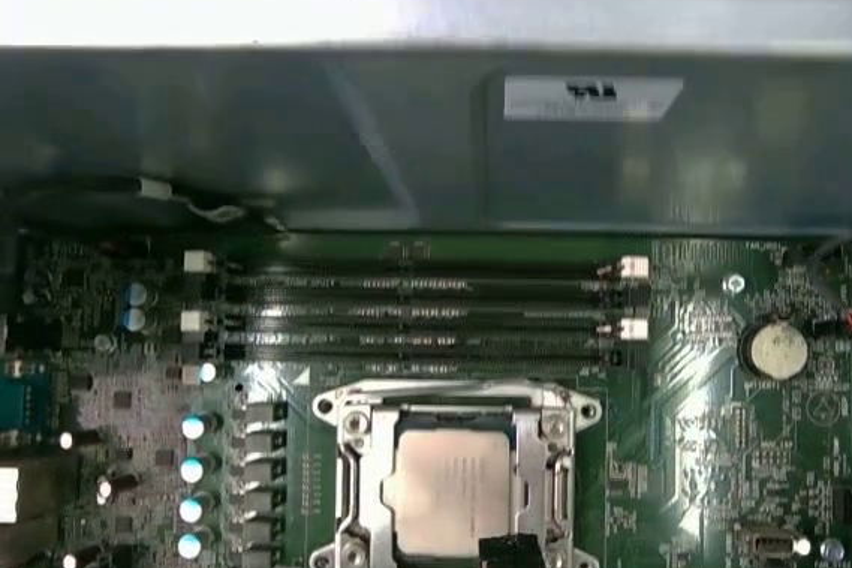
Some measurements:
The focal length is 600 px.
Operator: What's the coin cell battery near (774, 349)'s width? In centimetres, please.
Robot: 2.3cm, roughly.
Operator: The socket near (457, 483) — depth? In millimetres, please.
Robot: I'd say 204mm.
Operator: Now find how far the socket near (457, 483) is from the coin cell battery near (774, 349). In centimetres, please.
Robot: It's about 12.0cm.
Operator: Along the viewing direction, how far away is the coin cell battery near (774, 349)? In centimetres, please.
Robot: Close to 20.7cm.
